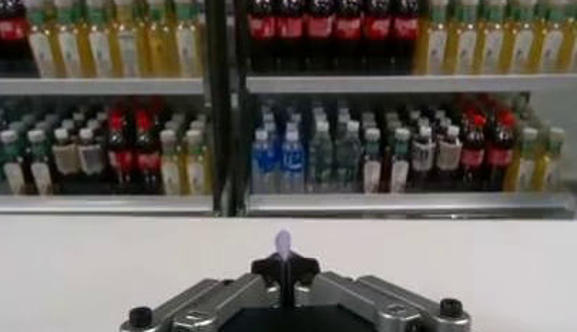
Input: Which is at a greater distance from the camera, the spot at pixel (228, 231) or the spot at pixel (174, 4)?
Output: The spot at pixel (174, 4).
Input: Estimate depth: the spot at pixel (203, 257). A rough figure will do.
Output: ~40 centimeters.
Input: Estimate the distance from the camera to the spot at pixel (432, 173). A rough figure will do.
Output: ~132 centimeters.
Input: How much distance lies between the spot at pixel (475, 178) and the spot at pixel (524, 74), point to point? A rough figure will do.
Output: ~30 centimeters.
Input: Of the spot at pixel (140, 231) and the spot at pixel (475, 178), which is a longer way from the camera?
Output: The spot at pixel (475, 178).
